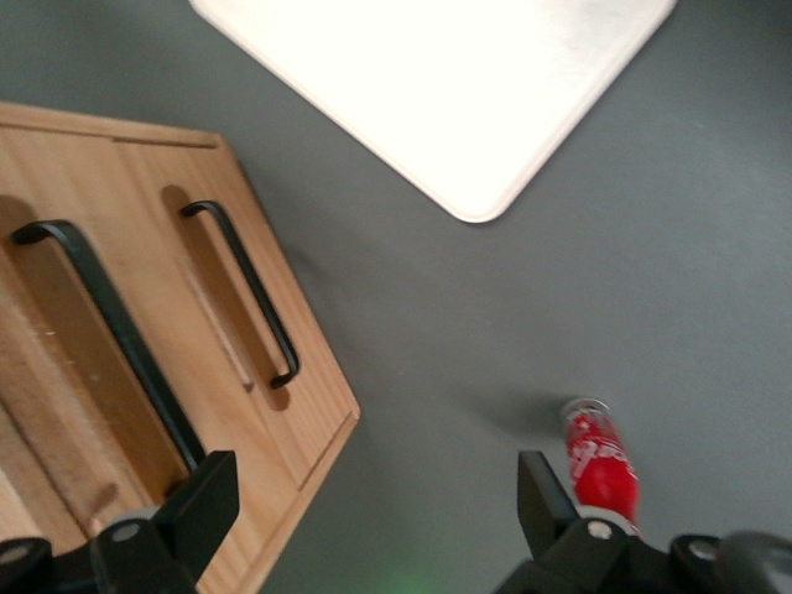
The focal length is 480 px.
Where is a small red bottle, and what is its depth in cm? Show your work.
Position in the image: (600, 465)
Edges: (569, 473), (630, 463)
Size in the image = sqrt((630 - 569)^2 + (473 - 463)^2) = 62 px
True size: about 5.1 cm
Distance = focal length * true size / size in the image = 480 * 5.1 / 62 = 39.5 cm
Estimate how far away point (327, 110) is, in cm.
46.9
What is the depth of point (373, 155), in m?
0.476
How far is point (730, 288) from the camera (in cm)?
44.2
